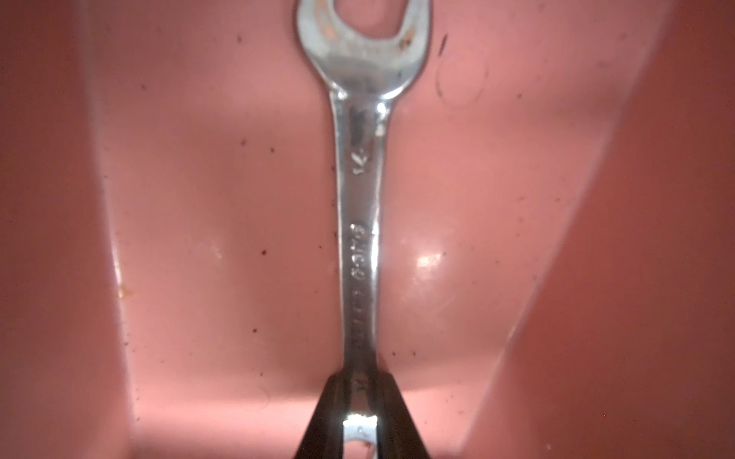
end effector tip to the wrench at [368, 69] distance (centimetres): 9.3
